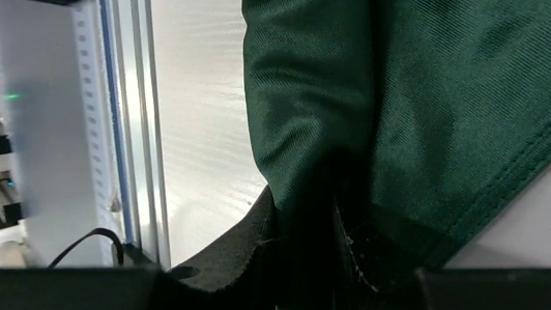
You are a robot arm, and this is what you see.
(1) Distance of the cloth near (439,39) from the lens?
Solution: About 4.4 inches
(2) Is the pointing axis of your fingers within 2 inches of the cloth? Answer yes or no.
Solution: No
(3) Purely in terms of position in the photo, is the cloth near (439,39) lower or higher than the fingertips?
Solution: Higher
